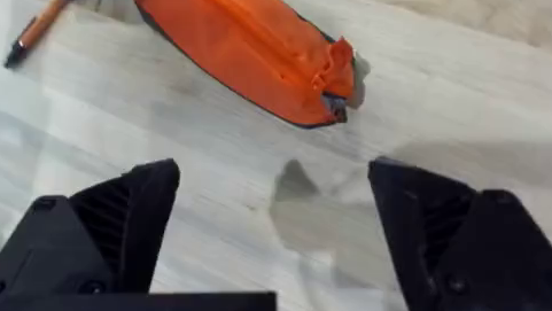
Query: Taking 0.64 meters as the threshold, is the surface at <340, 78> beyond it from the camera? Return a boolean.
Result: False
Query: What's the z-distance of the surface at <187, 10> from the camera?
Result: 0.328 meters
Query: At what distance from the camera does the surface at <74, 5> appear?
Result: 0.437 meters
Query: What's the 3D distance the surface at <340, 78> to the surface at <74, 5>?
Result: 0.312 meters
Query: How far into the scene is the surface at <216, 111>, counting from the camera?
Result: 0.397 meters
Query: The surface at <273, 2> or the surface at <12, 208>: which one is farther away from the camera?
Result: The surface at <12, 208>
